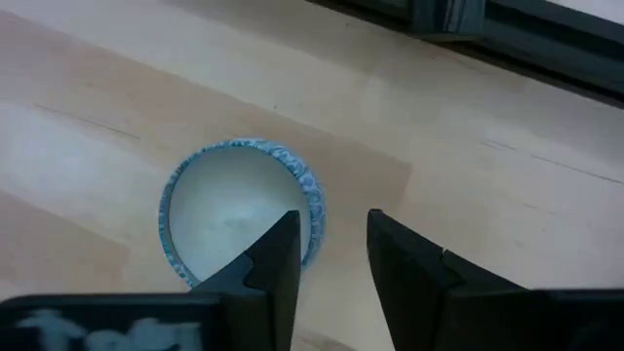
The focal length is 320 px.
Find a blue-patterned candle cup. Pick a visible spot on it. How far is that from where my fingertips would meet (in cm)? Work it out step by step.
Where the fingertips would meet: at (340, 228), depth ~ 10.9 cm
Blue-patterned candle cup: at (244, 180), depth ~ 12.2 cm
Ahead = object depth - fingertip depth = 12.2 - 10.9 = 1.3 cm
Right of the fingertips ~ -3.6 cm
Down from the fingertips ~ -1.6 cm
Straight-line distance = sqrt(ahead**2 + right**2 + down**2) = sqrt(1.3**2 + (-3.6)**2 + (-1.6)**2) = 4.1 cm
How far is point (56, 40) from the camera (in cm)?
16.4
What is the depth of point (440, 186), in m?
0.147
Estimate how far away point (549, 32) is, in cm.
12.6
